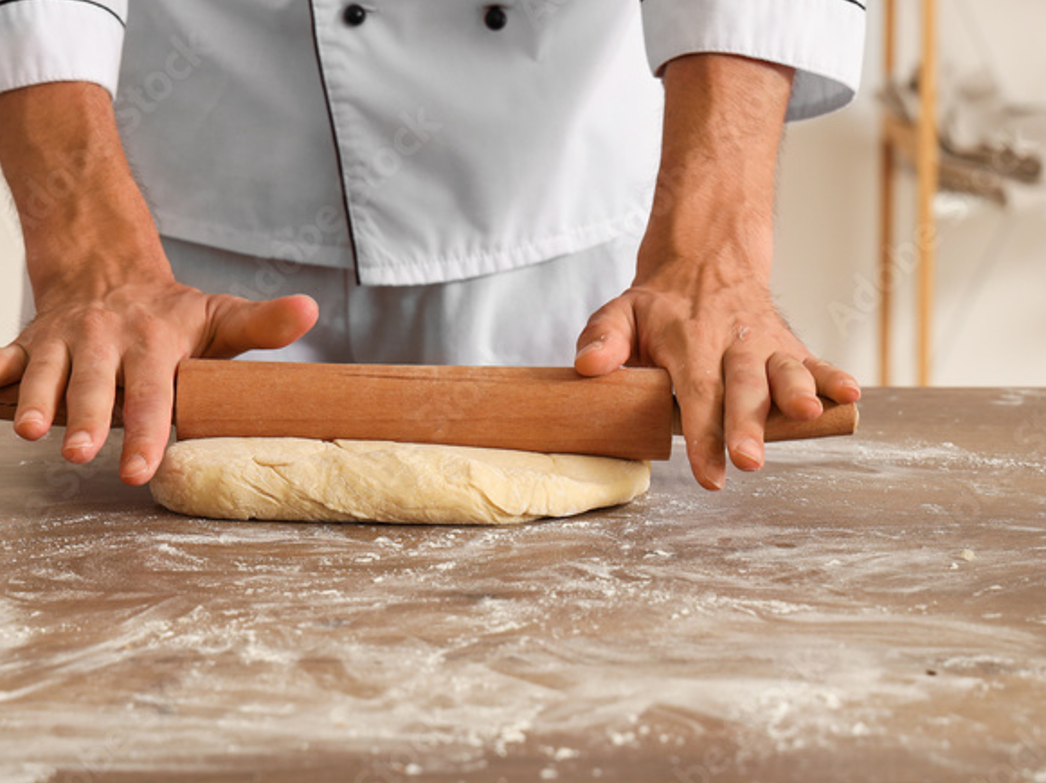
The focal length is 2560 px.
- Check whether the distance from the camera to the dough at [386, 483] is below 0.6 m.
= No
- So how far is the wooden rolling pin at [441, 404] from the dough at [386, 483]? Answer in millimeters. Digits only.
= 60
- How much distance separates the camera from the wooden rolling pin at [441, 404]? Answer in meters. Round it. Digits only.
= 1.25
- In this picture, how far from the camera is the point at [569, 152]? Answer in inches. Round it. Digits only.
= 60
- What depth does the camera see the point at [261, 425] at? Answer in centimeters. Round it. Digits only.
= 126
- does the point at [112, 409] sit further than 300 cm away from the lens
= No
